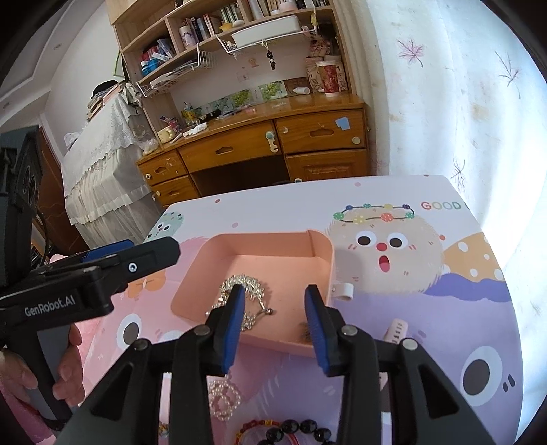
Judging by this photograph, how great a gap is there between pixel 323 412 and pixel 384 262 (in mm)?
184

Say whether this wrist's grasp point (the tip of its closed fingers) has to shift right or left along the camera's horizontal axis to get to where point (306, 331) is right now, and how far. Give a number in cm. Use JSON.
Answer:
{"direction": "right", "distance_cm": 3.3}

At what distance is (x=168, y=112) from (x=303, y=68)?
0.92 m

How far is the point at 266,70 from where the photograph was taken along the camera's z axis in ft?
3.12

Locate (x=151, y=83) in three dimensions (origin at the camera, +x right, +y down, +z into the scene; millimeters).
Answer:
(-619, -769, 709)

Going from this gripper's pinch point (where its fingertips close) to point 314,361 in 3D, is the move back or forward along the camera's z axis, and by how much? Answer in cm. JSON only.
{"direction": "forward", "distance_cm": 4.7}

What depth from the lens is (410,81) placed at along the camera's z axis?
0.843ft

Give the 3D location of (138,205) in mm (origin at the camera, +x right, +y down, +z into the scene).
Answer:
(-851, -192, 1106)

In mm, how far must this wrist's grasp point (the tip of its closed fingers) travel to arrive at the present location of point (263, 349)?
110

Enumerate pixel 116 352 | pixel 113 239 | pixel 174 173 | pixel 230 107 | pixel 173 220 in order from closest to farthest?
pixel 116 352, pixel 173 220, pixel 174 173, pixel 230 107, pixel 113 239

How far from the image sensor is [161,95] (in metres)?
1.03

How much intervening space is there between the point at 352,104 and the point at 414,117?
35.8 cm

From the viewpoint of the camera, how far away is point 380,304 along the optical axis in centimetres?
19.8

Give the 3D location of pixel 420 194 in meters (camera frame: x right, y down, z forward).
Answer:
(0.253, -0.070, 0.292)

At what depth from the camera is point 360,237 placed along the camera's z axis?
0.27m

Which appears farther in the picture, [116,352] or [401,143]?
[401,143]

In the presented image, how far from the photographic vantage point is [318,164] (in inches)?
31.34

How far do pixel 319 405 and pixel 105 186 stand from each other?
1.51 m

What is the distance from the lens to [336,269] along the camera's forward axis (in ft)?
0.81

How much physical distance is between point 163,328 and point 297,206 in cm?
29.0

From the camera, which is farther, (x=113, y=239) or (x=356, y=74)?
(x=113, y=239)

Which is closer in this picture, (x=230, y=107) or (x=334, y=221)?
(x=334, y=221)

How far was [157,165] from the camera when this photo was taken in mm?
949

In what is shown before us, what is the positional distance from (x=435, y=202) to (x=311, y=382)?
0.32 metres

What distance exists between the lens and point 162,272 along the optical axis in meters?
0.33

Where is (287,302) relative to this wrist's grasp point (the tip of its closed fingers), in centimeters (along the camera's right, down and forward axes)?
(1.4, 4.0, 10.2)

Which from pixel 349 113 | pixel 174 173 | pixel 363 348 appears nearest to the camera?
pixel 363 348
